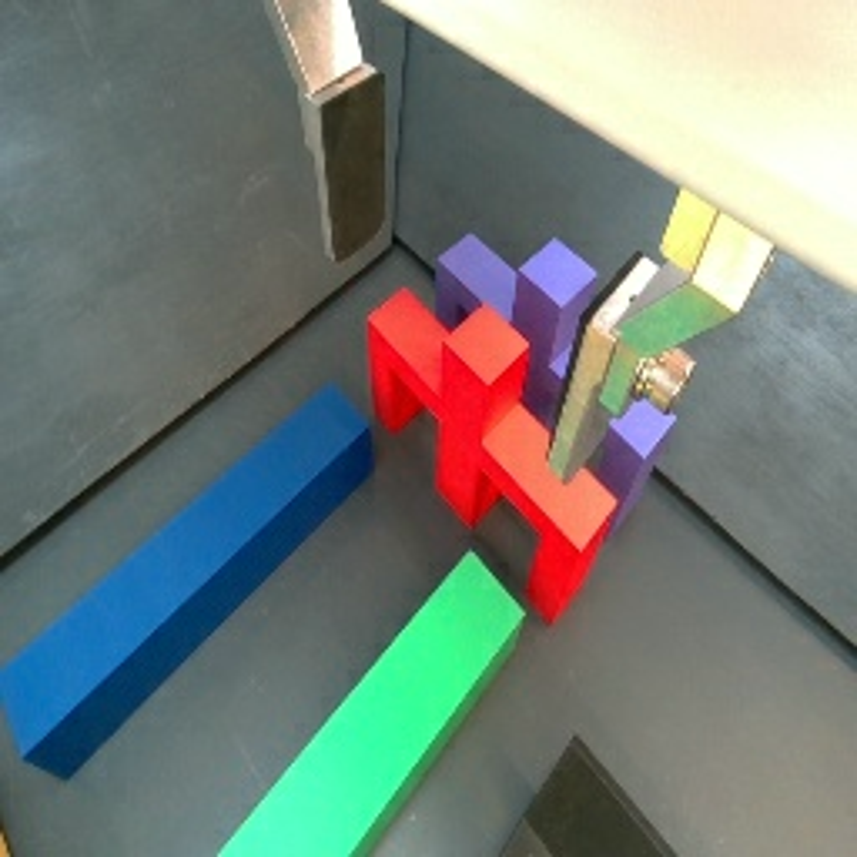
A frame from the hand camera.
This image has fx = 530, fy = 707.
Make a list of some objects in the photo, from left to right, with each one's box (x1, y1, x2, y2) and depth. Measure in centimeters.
blue rectangular block: [0, 388, 372, 777], 24.0 cm
green rectangular block: [221, 552, 522, 857], 22.3 cm
red block: [368, 291, 616, 623], 24.8 cm
purple block: [435, 234, 516, 328], 31.8 cm
purple block: [512, 241, 596, 422], 27.0 cm
purple block: [596, 402, 676, 532], 26.5 cm

